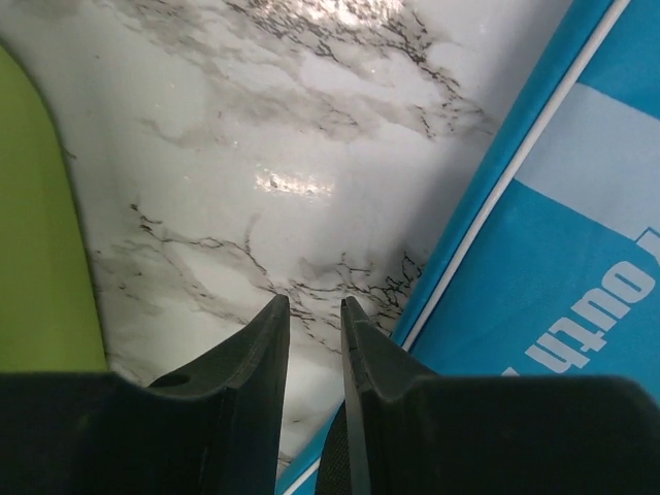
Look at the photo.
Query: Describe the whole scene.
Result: A dark gripper is over a pale, shiny surface with grey marble-like veins. A blue item with white edging and pale printed lettering is on the right, and part of a green object shows on the left. A bit of dark, textured material is visible near the gripper at the bottom.
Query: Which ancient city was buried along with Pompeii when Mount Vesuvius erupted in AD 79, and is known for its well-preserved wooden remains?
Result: It was Herculaneum.
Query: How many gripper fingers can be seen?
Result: There are two gripper fingers in view.
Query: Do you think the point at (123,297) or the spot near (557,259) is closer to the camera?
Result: The spot near (557,259)
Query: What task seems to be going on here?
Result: Possibly handling the blue printed item
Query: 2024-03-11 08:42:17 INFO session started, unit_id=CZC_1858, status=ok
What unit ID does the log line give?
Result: The unit ID in the log line is CZC_1858.
